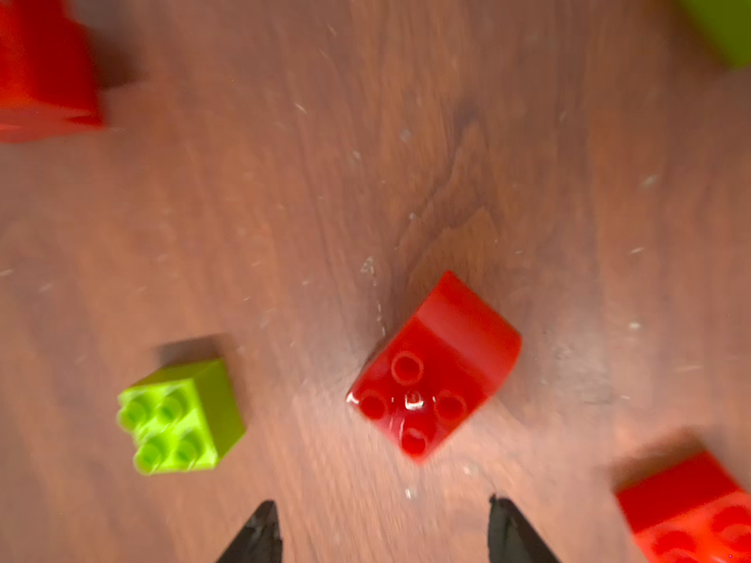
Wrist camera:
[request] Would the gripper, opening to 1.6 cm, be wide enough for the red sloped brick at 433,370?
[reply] no
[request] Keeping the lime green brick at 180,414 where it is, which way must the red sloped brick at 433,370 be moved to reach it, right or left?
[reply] left
